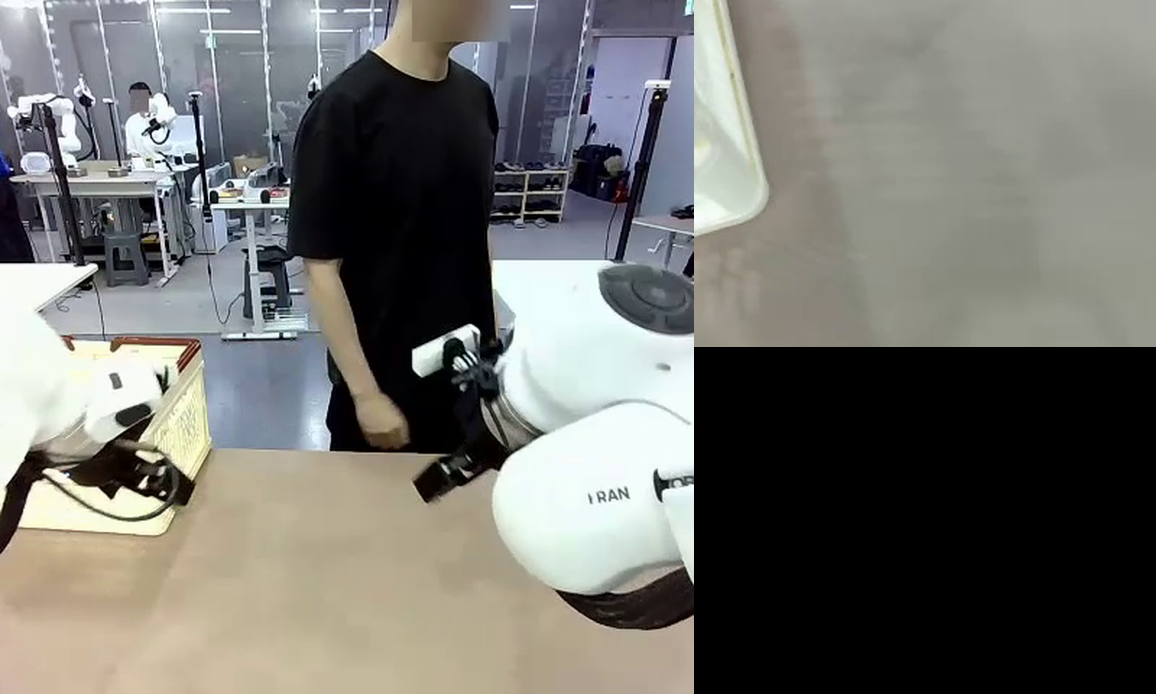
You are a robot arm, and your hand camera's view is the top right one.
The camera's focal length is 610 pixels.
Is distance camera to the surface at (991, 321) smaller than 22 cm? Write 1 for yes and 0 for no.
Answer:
0
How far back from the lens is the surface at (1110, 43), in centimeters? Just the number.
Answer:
32.9
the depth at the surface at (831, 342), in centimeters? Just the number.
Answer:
28.4
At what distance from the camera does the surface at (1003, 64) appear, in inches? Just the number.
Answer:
12.8
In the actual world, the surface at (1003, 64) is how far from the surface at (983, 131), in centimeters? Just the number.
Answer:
4.1
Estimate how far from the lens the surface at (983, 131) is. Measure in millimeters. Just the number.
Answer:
314
